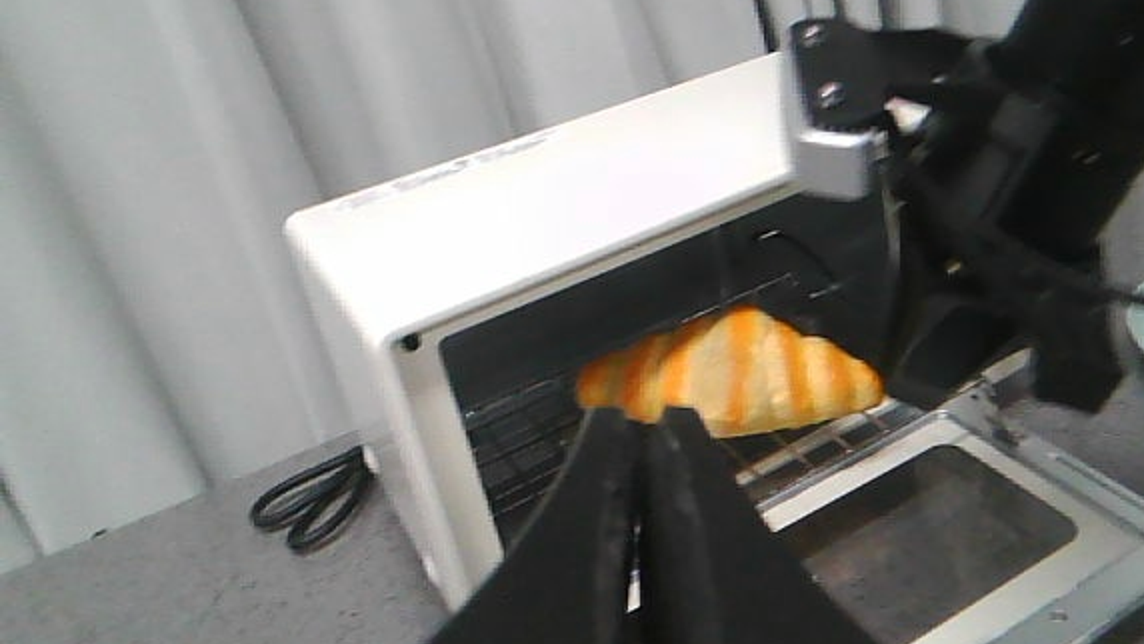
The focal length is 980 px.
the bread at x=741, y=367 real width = 5.9 cm.
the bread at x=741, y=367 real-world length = 14.3 cm.
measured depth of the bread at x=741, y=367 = 48.2 cm.
